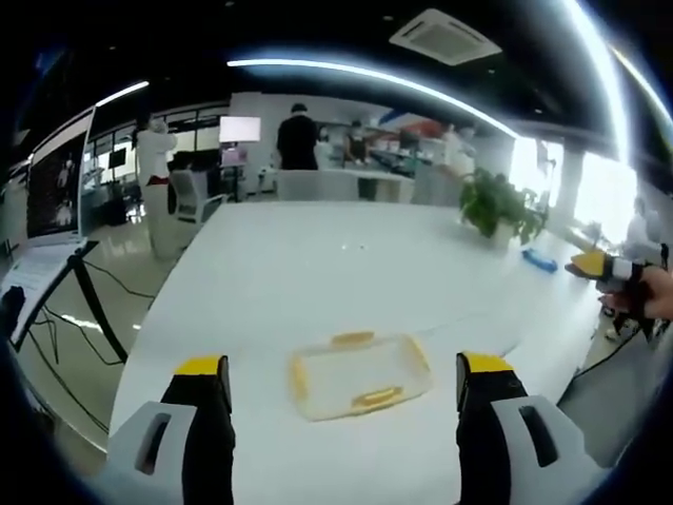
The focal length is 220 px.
In terms of distance to the camera, which is greater: pixel (510, 302) or pixel (316, 137)?

Pixel (316, 137)

Looking at this photo, what's the depth of pixel (318, 105) (inches)? Spell it out.

One hundred forty-eight inches

What is the depth value of pixel (435, 79) (inches)? Spell it out.

One hundred seven inches

What's the distance to pixel (298, 218) from the camera position (inches)? Spell it out.

Thirty-four inches

Estimate the distance between the camera and pixel (321, 337). Use inches. Spell it out.

Thirteen inches

i need the depth for pixel (179, 297)
Use inches. Spell it out.

Fourteen inches

